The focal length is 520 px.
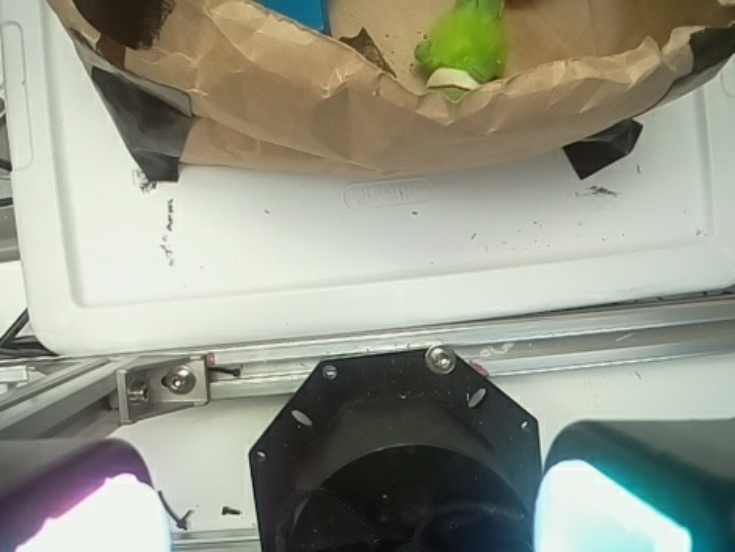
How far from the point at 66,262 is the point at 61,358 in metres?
0.053

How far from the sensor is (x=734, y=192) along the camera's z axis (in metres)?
0.283

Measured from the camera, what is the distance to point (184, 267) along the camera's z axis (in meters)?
0.271

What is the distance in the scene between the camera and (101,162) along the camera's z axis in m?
0.272

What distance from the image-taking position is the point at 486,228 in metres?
0.278

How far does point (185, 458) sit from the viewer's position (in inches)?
10.49

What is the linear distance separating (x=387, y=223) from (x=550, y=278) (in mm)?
90

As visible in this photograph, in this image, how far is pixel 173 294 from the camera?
0.884 ft

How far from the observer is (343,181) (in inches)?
10.89

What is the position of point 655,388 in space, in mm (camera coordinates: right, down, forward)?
(154, 60, 277)

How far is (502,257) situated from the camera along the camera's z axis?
0.277 metres

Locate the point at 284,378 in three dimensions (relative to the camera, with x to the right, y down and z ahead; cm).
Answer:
(-4.4, 5.4, 27.1)

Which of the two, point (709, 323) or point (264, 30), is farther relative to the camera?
point (709, 323)

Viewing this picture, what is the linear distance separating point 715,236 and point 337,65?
235mm

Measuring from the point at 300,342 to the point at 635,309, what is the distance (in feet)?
0.587

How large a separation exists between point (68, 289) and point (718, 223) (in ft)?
1.161

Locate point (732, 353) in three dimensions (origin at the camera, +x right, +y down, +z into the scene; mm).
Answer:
(199, 42, 281)

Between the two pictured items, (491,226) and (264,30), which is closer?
(264,30)

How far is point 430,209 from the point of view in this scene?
277 millimetres

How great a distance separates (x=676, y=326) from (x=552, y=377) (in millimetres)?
72

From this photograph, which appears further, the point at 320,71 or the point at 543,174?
the point at 543,174
